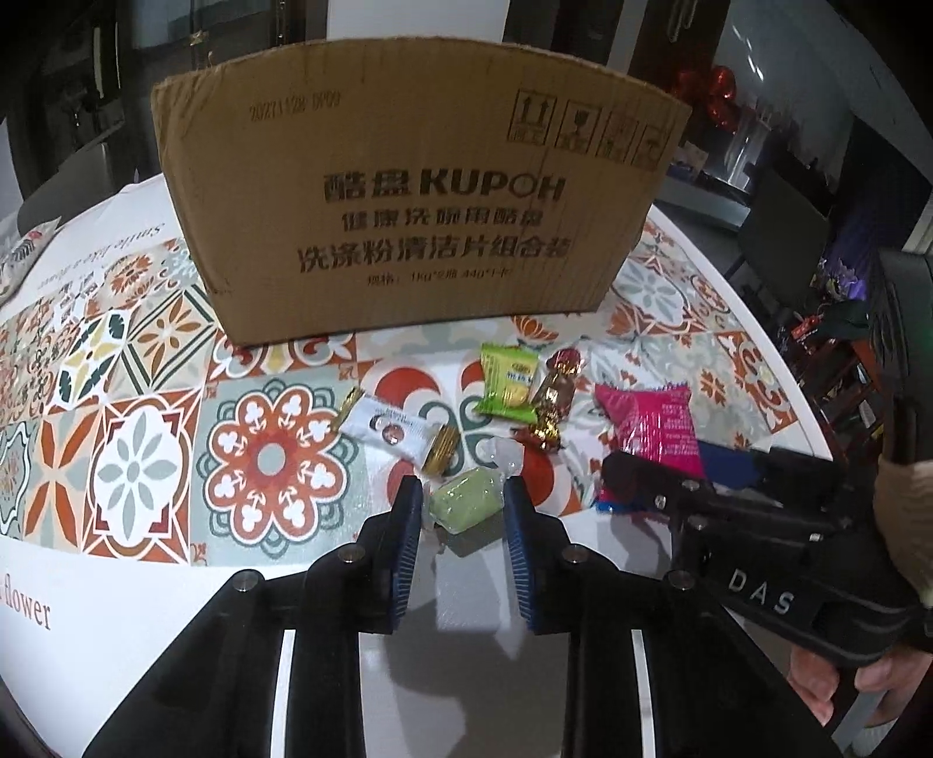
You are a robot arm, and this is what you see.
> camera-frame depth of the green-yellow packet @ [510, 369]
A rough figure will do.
about 7 inches
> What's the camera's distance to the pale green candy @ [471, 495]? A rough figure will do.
about 5 inches
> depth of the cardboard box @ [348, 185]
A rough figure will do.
about 5 inches
